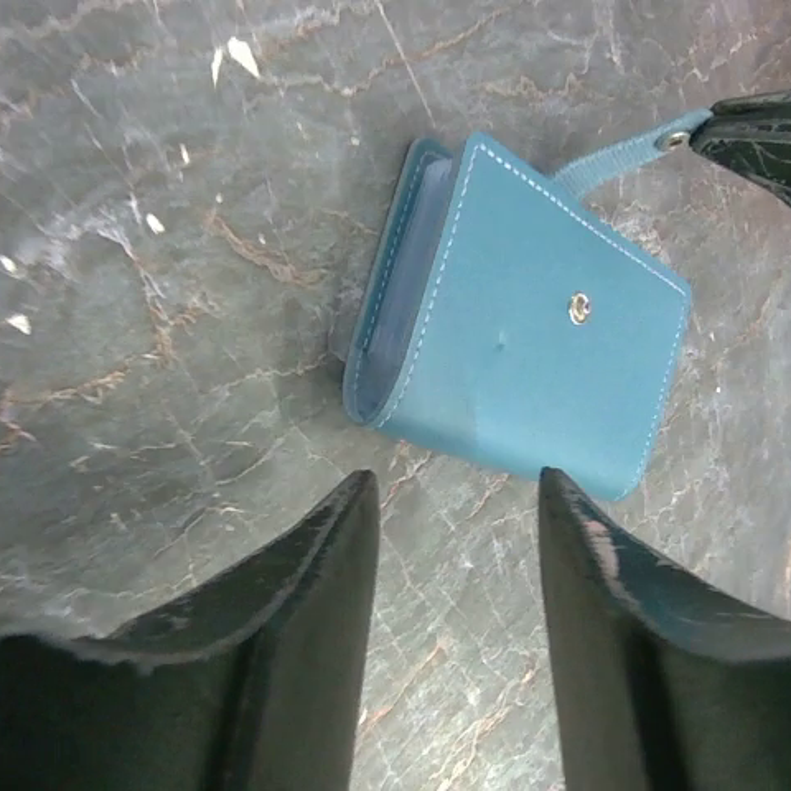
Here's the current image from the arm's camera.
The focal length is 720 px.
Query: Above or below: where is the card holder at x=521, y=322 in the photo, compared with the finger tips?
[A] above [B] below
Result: A
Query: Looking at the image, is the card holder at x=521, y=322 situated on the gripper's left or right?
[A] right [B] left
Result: A
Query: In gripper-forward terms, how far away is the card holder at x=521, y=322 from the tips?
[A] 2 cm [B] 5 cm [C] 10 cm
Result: B
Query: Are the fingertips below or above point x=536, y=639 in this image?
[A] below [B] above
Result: B
